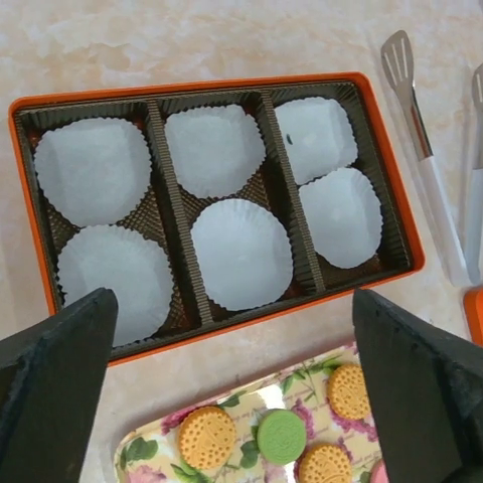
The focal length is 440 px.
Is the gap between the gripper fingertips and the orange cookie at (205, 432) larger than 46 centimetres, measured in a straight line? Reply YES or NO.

NO

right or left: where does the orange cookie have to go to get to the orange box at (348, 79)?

Right

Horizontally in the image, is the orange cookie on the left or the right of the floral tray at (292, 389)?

Left

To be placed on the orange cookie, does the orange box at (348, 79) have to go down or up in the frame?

Down

